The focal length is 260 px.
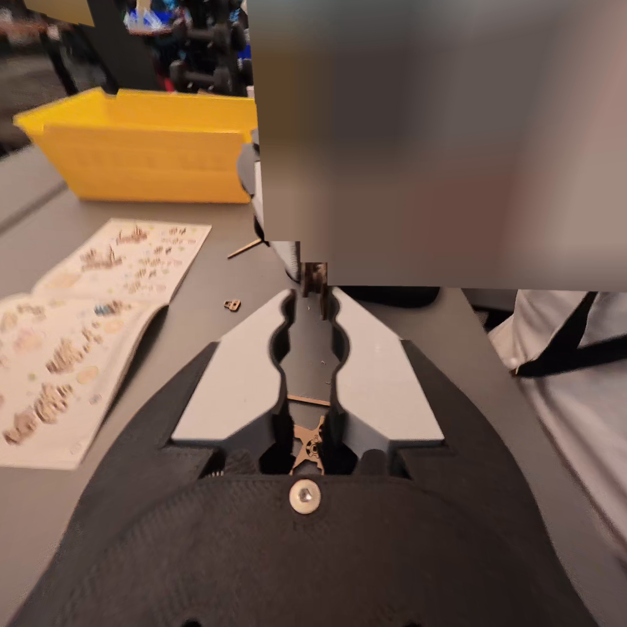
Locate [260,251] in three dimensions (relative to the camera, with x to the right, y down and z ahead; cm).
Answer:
(-6.9, -8.0, 34.4)

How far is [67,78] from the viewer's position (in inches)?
86.77

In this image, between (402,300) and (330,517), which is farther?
(402,300)

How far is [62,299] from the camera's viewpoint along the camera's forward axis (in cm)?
26.1

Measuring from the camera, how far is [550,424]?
0.219m

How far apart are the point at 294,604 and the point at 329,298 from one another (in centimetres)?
10.3

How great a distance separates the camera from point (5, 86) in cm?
379.3

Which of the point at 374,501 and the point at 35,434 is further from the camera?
the point at 35,434

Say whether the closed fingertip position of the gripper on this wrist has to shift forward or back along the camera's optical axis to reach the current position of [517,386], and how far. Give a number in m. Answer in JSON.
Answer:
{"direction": "forward", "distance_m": 0.096}

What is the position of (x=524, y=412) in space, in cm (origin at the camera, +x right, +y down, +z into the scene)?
(17.3, 8.1, 21.5)

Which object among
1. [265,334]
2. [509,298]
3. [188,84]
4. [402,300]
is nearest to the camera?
[265,334]

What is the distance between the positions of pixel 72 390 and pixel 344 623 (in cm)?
25.1

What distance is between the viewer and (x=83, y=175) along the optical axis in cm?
38.2

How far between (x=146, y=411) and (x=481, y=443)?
86 mm

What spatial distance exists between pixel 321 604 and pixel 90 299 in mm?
329

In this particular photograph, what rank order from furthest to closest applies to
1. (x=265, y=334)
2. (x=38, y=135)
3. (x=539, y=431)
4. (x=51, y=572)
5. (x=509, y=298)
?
(x=509, y=298) > (x=38, y=135) > (x=539, y=431) > (x=265, y=334) > (x=51, y=572)

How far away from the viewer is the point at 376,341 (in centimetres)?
9.5

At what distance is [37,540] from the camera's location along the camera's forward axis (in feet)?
0.492

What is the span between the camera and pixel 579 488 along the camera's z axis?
183 mm

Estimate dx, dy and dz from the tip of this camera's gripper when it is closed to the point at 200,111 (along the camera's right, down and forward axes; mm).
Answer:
(-210, -361, 336)

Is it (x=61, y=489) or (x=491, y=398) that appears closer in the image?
(x=61, y=489)

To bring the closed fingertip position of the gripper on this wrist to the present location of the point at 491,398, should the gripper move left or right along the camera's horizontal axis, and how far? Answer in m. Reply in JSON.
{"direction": "right", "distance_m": 0.151}

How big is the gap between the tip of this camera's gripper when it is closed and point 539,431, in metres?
0.213

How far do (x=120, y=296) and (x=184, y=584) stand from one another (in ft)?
0.993

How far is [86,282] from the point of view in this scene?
28.5cm

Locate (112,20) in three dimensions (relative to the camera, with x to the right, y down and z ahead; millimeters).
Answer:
(-710, -1037, 930)

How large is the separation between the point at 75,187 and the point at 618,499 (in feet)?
2.220
